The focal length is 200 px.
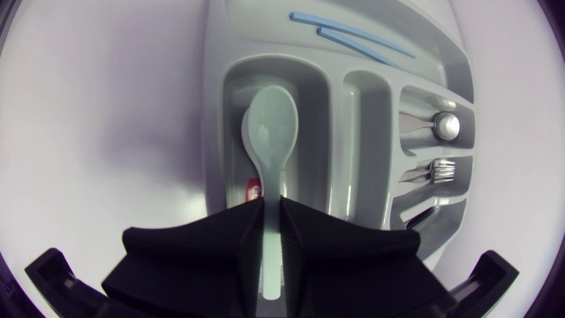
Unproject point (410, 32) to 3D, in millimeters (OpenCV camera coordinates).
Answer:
(157, -134, 162)

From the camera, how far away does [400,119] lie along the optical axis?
0.176 meters

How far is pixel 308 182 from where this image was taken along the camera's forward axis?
0.416 feet

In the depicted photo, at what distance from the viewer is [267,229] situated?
0.314 feet

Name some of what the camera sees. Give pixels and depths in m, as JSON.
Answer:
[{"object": "pale green spoon", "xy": [271, 119], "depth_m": 0.100}, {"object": "organizer", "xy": [216, 132], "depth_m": 0.095}, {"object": "metal spoon", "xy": [446, 125], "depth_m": 0.199}]

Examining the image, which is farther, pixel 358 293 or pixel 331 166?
pixel 331 166

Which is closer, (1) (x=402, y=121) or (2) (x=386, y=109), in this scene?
(2) (x=386, y=109)

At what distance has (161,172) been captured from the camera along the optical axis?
0.382 ft

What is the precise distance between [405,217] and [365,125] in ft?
0.400

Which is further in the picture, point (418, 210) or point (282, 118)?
point (418, 210)

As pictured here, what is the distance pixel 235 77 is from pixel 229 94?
1.0 centimetres

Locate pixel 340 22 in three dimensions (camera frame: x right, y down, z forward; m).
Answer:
(0.060, -0.115, 0.149)

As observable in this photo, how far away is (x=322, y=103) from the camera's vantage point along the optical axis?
11.1cm

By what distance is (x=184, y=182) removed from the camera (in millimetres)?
122

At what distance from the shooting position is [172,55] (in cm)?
11.1

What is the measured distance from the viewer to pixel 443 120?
0.655 feet

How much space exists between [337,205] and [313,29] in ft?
0.441

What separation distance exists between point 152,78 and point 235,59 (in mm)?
62
